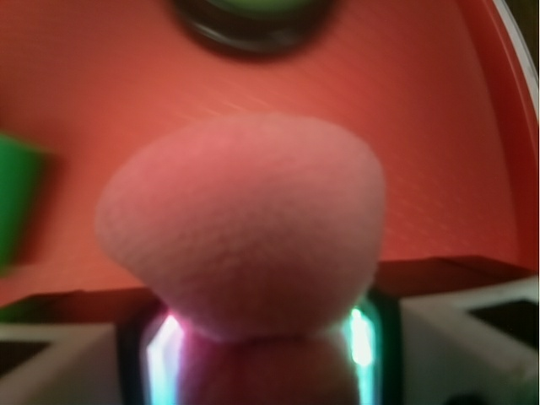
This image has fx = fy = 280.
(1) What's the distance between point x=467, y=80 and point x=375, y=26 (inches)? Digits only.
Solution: 2.2
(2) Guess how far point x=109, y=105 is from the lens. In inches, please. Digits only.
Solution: 4.8
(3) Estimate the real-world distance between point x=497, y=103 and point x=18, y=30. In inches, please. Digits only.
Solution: 9.7
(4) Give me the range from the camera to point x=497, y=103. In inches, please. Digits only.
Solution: 5.2
